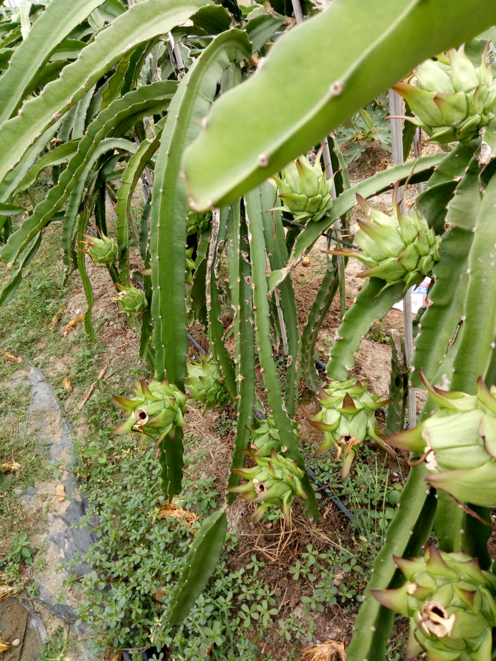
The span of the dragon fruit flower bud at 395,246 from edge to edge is 91 mm.
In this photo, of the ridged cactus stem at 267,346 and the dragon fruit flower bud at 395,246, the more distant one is the ridged cactus stem.
